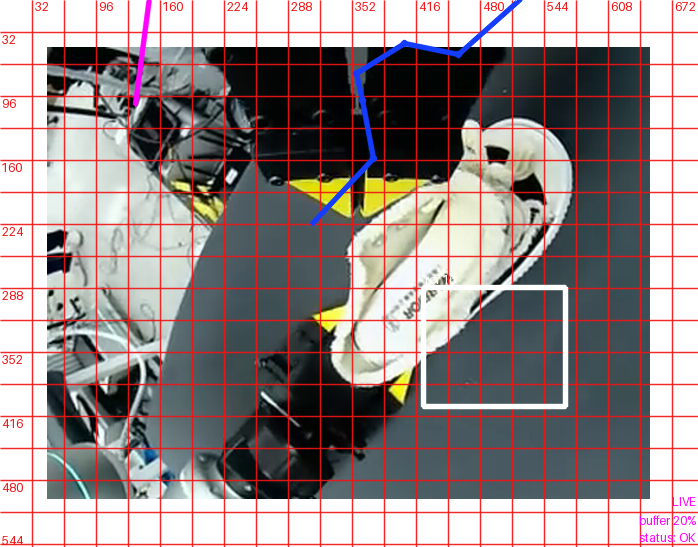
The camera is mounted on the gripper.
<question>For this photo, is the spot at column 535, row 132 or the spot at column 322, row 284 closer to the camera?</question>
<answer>The spot at column 535, row 132</answer>
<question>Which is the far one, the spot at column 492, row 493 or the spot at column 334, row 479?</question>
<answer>The spot at column 334, row 479</answer>
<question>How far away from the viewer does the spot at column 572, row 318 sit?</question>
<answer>Around 24.8 centimeters</answer>
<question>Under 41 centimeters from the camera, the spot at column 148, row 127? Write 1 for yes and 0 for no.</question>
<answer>0</answer>
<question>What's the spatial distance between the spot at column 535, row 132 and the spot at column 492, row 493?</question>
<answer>Around 35.8 centimeters</answer>
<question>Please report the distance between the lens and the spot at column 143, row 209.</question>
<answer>Around 150.7 centimeters</answer>
